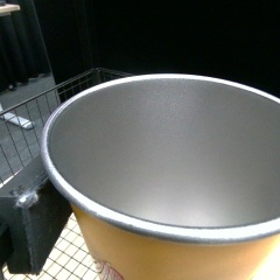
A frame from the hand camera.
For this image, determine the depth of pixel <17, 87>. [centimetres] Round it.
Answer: Depth: 238 centimetres.
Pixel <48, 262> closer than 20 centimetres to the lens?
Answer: no
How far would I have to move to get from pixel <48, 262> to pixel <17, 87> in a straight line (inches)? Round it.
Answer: 95 inches or so.
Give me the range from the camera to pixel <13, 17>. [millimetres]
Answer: It's 2160 millimetres away.
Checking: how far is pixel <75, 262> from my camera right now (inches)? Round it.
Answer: Around 11 inches.
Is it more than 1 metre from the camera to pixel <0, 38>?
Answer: yes
